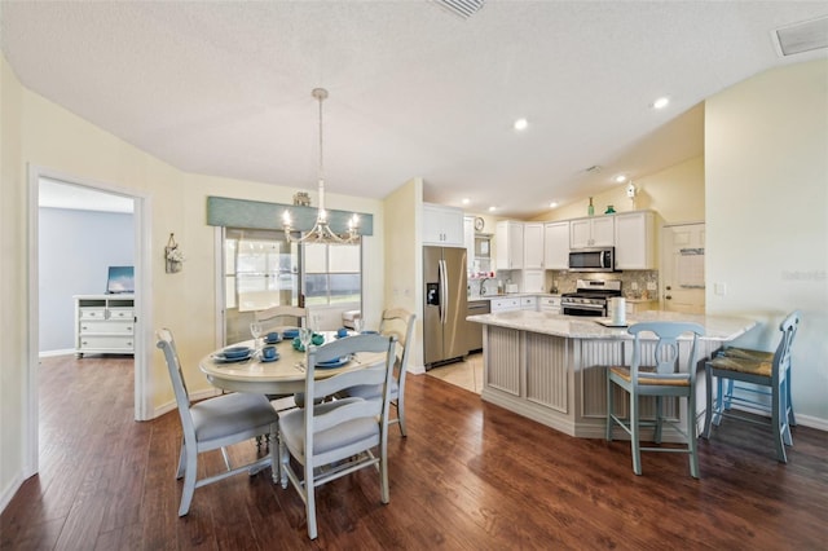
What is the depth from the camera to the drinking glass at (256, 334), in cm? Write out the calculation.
Edges: (254, 321), (258, 349)
Actual span across the line of sight ≈ 20.8 cm
Span in the image = √((258 − 254)² + (349 − 321)²) = 28 px
Focal length ≈ 330 px
Depth = focal length × actual span ÷ span in the image = 330 × 20.8 ÷ 28 = 245.1 cm
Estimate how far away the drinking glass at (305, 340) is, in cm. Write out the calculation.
Edges: (304, 327), (305, 352)
Actual span across the line of sight ≈ 17.5 cm
Span in the image = √((305 − 304)² + (352 − 327)²) = 25 px
Depth = focal length × actual span ÷ span in the image = 330 × 17.5 ÷ 25 = 231.0 cm
